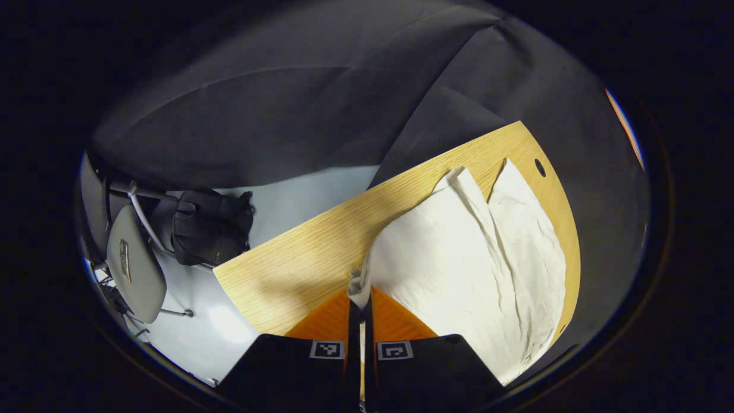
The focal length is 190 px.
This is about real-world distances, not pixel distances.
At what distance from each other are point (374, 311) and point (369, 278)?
0.043 metres

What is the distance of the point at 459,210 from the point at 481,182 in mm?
80

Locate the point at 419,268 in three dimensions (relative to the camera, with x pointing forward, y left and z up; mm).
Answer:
(159, -48, -64)

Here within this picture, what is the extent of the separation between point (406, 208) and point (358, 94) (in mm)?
433

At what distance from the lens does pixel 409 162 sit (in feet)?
2.275

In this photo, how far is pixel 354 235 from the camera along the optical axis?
0.541 ft

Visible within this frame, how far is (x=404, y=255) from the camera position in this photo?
0.159m

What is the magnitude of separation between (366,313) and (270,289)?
0.096m

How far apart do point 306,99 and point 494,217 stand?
49.5 centimetres

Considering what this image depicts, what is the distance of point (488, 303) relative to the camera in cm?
16.3

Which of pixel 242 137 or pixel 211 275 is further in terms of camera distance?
pixel 211 275

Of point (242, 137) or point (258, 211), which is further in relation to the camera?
point (258, 211)

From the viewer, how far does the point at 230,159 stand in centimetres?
51.1

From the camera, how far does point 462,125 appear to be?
19.13 inches

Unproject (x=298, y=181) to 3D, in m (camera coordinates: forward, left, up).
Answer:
(0.864, 0.333, 0.138)

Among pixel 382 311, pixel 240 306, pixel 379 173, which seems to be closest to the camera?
pixel 382 311

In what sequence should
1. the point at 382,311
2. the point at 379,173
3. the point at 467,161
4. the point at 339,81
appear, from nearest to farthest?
the point at 382,311
the point at 467,161
the point at 339,81
the point at 379,173

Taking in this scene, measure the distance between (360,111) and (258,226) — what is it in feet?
2.344

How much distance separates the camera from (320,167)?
82.0 centimetres

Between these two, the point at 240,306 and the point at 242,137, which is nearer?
the point at 240,306

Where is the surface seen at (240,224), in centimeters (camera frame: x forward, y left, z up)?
(69.6, 55.9, -9.0)

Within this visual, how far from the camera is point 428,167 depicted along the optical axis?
0.205 metres

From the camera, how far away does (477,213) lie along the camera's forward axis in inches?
7.35
